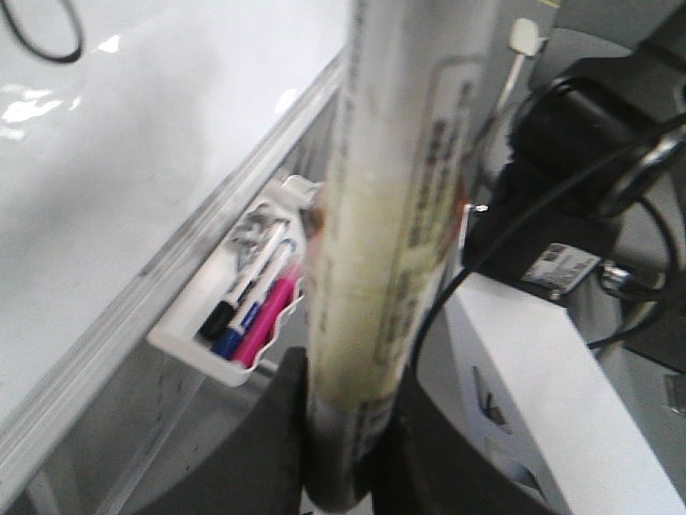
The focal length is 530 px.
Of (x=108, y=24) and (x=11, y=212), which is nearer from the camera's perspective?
(x=11, y=212)

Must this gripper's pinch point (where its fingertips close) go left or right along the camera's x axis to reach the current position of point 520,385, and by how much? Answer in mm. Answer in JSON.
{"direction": "right", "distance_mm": 139}

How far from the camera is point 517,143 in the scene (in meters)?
0.398

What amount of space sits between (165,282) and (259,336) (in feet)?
0.635

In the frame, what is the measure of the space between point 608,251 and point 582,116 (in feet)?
0.371

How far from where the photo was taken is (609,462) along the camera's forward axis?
403mm

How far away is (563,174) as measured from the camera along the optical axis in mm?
369

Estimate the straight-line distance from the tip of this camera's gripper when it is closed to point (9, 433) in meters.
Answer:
0.132

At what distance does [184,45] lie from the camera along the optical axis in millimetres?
281

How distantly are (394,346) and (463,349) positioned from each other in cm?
39.9

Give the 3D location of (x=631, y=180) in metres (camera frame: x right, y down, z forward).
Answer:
(0.187, -0.036, 0.347)

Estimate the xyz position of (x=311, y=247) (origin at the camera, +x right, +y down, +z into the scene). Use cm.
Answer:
(-0.4, 0.1, 6.9)

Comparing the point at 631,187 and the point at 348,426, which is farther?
the point at 631,187

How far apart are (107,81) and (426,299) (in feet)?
0.703

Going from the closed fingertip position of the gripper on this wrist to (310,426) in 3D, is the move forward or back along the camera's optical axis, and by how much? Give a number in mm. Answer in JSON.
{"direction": "back", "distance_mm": 32}

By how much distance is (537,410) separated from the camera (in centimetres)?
41.1

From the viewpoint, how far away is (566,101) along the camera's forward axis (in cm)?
36.5

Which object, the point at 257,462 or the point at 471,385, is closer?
the point at 257,462

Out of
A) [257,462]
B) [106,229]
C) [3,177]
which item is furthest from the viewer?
[106,229]

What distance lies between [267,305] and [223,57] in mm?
214

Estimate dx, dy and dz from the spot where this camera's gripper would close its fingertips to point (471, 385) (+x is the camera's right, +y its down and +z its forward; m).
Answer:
(0.110, 0.096, 0.341)

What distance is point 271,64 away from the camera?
0.351 meters

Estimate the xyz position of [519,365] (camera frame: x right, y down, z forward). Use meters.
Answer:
(0.140, 0.103, 0.424)

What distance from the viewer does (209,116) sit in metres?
0.291

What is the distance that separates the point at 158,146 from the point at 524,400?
326mm

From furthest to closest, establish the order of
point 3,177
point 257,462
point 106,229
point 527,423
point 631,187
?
point 527,423, point 631,187, point 106,229, point 3,177, point 257,462

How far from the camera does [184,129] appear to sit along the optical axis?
0.274m
